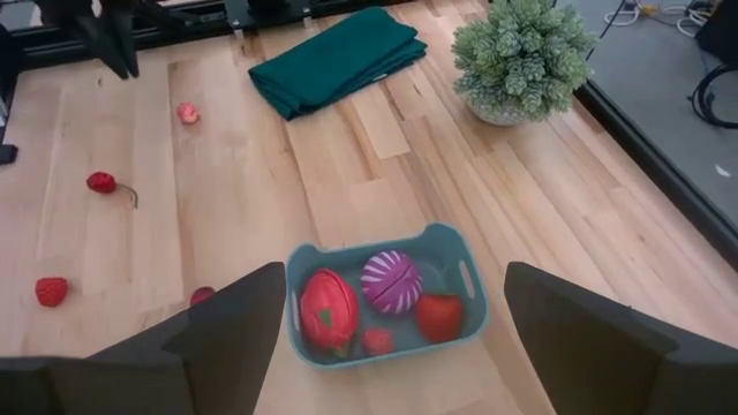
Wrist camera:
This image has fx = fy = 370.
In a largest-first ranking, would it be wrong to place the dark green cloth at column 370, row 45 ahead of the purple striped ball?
no
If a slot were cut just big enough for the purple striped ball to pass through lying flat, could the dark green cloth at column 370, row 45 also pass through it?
no
